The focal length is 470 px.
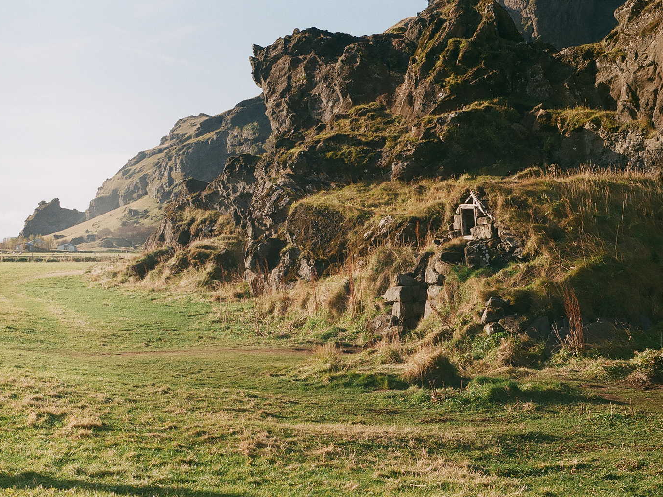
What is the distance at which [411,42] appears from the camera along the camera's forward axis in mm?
47535

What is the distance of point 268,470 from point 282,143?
4100 cm

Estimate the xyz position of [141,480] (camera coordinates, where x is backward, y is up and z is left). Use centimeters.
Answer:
(-725, -363, 297)

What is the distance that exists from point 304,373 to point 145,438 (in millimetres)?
7140

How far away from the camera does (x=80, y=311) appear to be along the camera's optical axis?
95.3 feet

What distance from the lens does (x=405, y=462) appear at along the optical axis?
8.78 metres

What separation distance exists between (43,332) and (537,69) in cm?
3516

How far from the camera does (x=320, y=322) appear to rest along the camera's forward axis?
2340 centimetres

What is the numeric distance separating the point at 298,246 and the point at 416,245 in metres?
9.63

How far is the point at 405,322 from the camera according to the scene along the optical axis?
771 inches

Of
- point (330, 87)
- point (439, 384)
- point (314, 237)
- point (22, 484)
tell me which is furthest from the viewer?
point (330, 87)

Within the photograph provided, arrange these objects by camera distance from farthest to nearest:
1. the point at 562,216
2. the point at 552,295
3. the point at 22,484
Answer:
the point at 562,216
the point at 552,295
the point at 22,484

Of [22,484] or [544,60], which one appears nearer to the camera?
[22,484]

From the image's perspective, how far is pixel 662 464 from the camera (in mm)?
8180

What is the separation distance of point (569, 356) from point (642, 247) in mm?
6515

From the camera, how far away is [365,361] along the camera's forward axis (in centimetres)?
1704

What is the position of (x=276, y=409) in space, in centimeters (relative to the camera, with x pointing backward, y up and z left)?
(-1225, -422, 144)

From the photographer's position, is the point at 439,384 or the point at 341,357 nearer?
the point at 439,384

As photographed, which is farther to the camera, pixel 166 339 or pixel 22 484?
pixel 166 339

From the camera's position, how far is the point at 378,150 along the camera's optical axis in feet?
120

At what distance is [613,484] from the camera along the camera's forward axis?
7.61 m

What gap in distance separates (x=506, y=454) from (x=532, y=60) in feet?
110

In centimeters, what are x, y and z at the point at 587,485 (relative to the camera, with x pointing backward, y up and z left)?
(-764, -383, -414)
